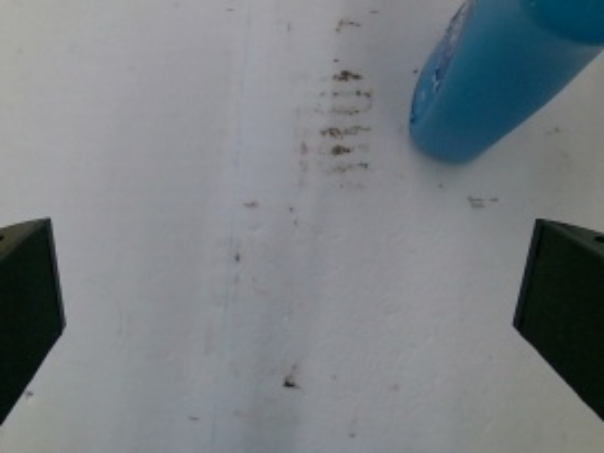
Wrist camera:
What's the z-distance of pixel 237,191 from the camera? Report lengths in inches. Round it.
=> Estimated at 11 in.
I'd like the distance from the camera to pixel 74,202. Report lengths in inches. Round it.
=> Close to 11 in.
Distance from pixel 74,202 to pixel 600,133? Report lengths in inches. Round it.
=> Just about 12 in.
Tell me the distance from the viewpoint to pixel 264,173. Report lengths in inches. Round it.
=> Looks like 11 in.
